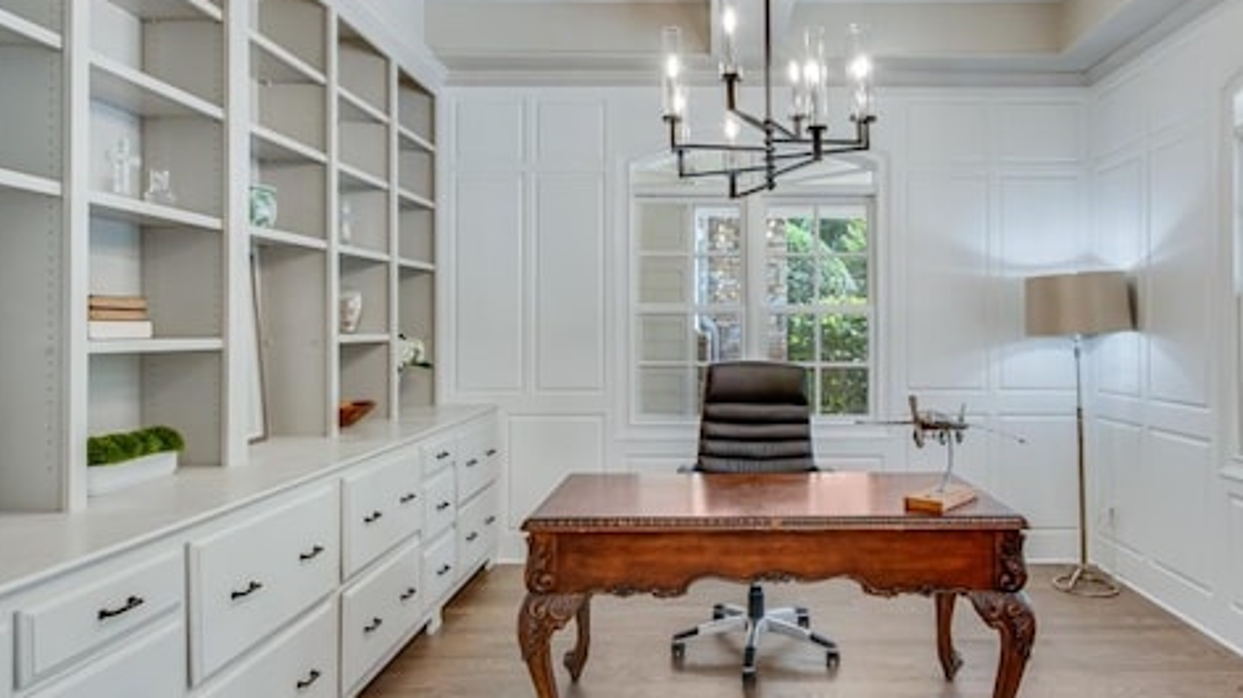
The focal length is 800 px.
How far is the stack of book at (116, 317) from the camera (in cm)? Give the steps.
Edges: (87, 323), (152, 323)
True span ≈ 17.0 cm
Apparent span = 152 - 87 = 65 px
Distance = focal length · true span / apparent span = 800 · 17.0 / 65 = 209.2 cm
